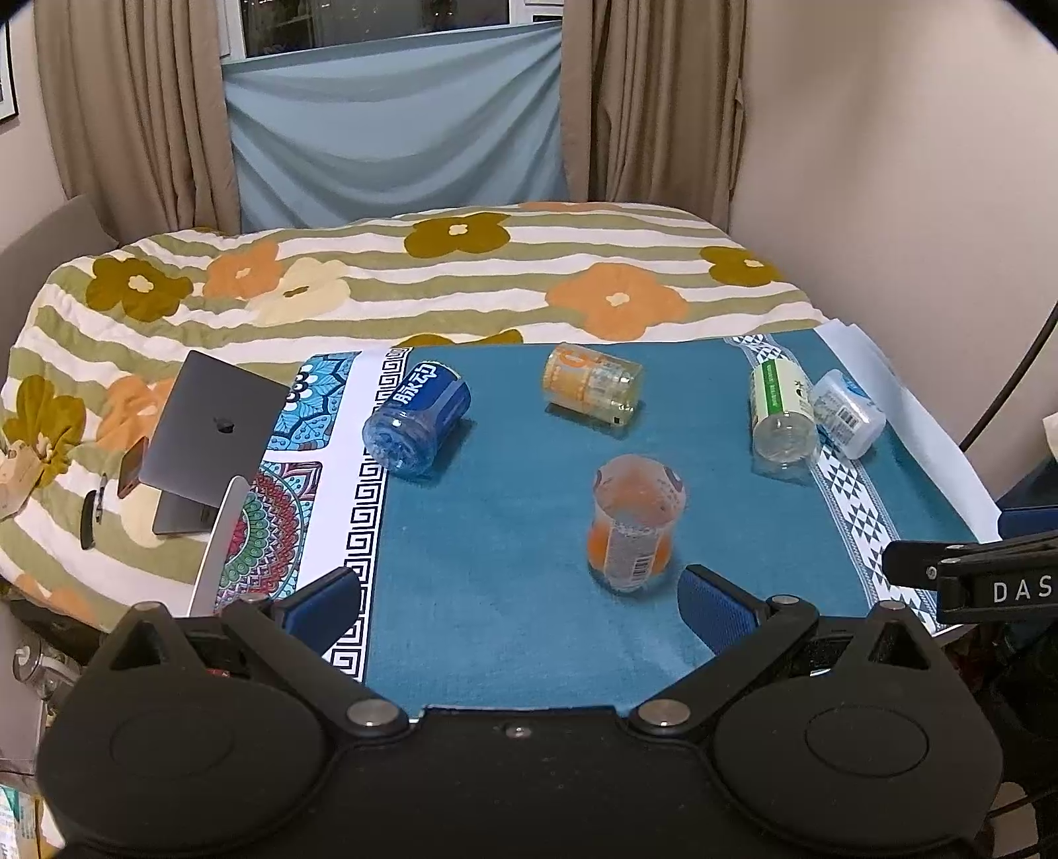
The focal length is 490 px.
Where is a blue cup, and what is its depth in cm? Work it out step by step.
Location: (418, 417)
Edge pixels: (384, 467), (447, 367)
Size in the image = √((447 − 384)² + (467 − 367)²) = 118 px
Actual size ≈ 10.0 cm
Distance from the camera = focal length × actual size ÷ size in the image = 490 × 10.0 ÷ 118 = 41.5 cm
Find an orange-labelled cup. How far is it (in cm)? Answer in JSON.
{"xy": [633, 522], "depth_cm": 27.9}
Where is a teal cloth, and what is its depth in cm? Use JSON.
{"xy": [503, 503], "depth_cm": 39.4}
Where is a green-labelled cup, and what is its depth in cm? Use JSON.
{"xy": [781, 409], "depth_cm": 38.1}
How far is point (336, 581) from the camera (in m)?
0.13
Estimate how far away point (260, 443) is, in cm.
68.3
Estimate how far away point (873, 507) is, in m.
0.38
